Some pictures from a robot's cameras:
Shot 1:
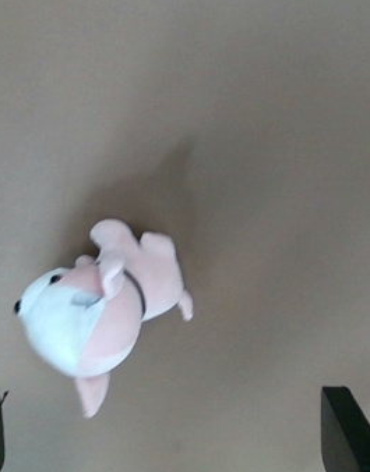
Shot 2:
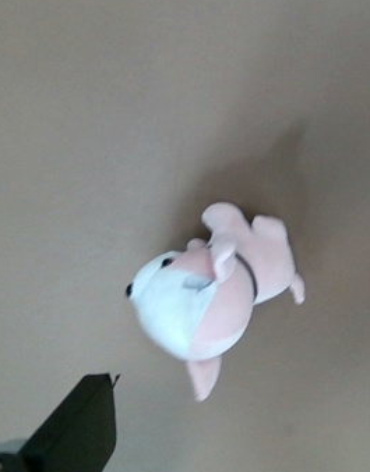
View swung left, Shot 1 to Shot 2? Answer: yes
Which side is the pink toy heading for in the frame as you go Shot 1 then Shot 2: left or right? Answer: right
